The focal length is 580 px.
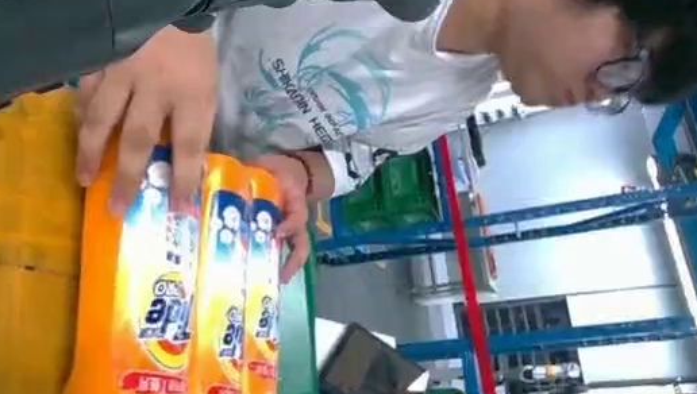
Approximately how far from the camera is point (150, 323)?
0.402 meters

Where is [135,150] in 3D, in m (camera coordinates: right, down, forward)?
(-0.147, -0.032, 0.386)

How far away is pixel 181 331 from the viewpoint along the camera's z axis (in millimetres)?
425

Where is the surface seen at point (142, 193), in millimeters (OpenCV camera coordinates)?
(-150, -2, 408)

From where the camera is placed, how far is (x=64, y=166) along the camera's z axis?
414 millimetres

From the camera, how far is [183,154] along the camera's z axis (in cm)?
41.3

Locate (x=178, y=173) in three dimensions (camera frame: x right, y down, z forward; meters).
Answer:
(-0.125, -0.017, 0.416)

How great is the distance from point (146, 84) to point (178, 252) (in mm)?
129

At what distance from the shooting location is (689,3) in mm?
564

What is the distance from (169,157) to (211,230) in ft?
0.259

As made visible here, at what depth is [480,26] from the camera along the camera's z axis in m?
0.657

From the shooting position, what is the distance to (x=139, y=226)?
405mm

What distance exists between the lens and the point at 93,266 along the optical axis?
15.37 inches

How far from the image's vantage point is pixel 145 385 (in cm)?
39.0
